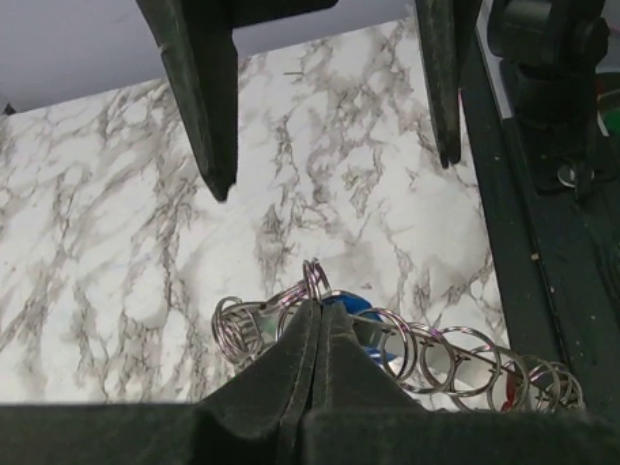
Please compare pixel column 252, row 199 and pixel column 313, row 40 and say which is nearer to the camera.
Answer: Pixel column 252, row 199
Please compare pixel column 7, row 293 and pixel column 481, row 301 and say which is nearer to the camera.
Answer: Pixel column 481, row 301
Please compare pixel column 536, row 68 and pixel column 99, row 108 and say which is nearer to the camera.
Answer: Pixel column 536, row 68
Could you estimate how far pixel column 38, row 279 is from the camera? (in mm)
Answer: 602 millimetres
